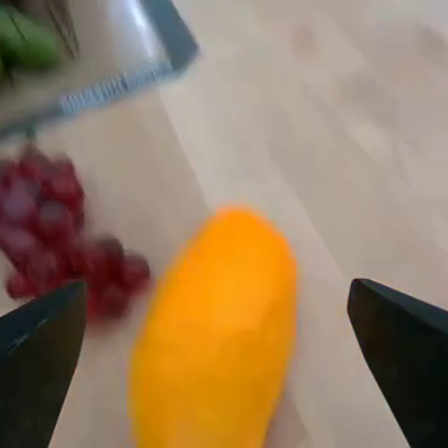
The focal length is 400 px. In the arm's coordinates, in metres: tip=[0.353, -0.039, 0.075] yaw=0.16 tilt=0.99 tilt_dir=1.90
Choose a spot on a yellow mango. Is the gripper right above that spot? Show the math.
Yellow mango: at (213, 330)
Where the gripper would land: (233, 335)
Gap right in the image ≈ -0.007 m
Gap up in the image ≈ 0.002 m
Image right, in the arm's axes = (cos(yaw), sin(yaw)) = (cos(0.16), sin(0.16)) = (0.987, 0.159)
Image up, in the arm's axes = (-sin(yaw), cos(yaw)) = (-0.159, 0.987)
Move = gap right × image right + gap up × image up = -0.007 × (0.987, 0.159) + 0.002 × (-0.159, 0.987) = (-0.007, 0.001) m
Target = tip + move = (0.353, -0.039) + (-0.007, 0.001) = (0.346, -0.038) m
Length of the move = √((-0.007)² + 0.001²) = 0.007 m
Lined up (within 0.02 m)? 0.007 < 0.02, so yes
